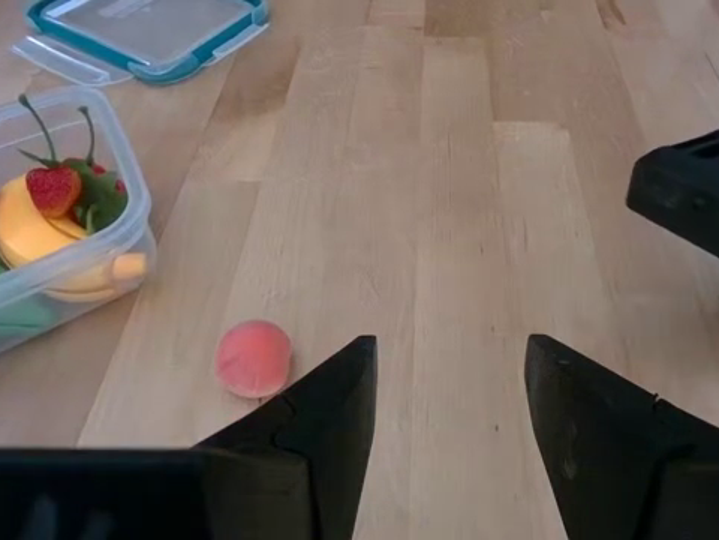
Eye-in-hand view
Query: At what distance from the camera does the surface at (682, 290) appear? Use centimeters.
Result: 22.6 centimeters
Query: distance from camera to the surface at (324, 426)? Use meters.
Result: 0.066 meters
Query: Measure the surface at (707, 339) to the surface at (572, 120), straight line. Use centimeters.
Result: 16.2 centimeters
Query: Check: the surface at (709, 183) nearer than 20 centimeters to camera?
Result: yes
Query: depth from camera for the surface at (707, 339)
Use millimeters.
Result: 210 millimeters
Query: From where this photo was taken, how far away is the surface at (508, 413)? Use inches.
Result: 7.9 inches
